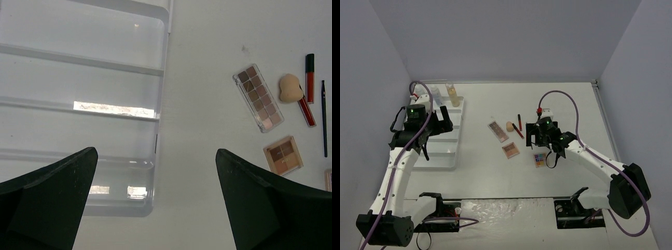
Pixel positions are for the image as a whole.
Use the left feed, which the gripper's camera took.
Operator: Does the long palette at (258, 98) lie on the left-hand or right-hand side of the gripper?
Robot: Right.
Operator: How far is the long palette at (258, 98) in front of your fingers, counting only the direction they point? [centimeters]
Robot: About 21.4 centimeters.
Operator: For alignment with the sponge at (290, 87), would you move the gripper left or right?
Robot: Right.
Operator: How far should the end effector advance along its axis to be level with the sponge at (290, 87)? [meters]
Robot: About 0.220 meters.
